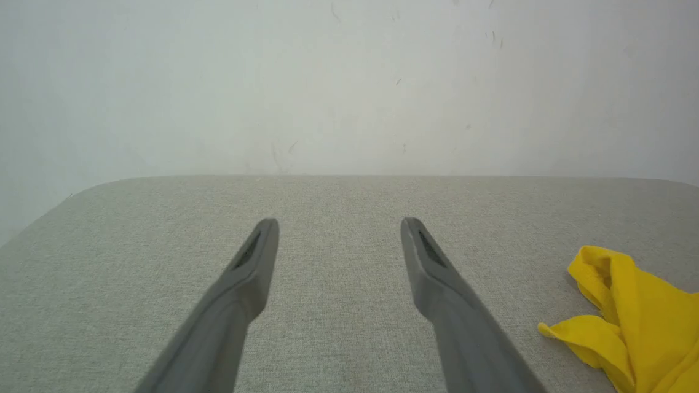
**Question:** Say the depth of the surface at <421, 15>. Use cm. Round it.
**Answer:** Estimated at 50 cm.

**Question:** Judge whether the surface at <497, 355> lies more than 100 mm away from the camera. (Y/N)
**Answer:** N

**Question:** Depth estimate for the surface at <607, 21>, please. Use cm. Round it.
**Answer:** Estimated at 52 cm.

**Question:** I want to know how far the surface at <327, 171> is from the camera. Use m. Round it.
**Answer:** Maybe 0.64 m.

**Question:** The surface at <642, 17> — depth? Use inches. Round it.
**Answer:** About 20 in.

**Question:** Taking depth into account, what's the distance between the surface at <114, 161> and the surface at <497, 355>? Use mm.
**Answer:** Around 742 mm.

